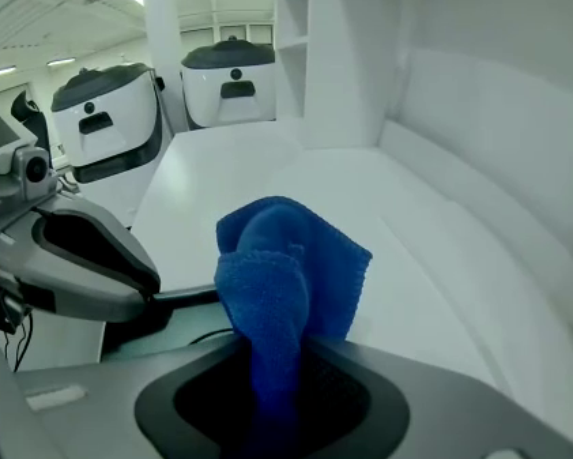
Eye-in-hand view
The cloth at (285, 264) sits 97 millimetres from the camera.
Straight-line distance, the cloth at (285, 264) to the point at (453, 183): 425 millimetres.
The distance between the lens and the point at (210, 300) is 129 millimetres.
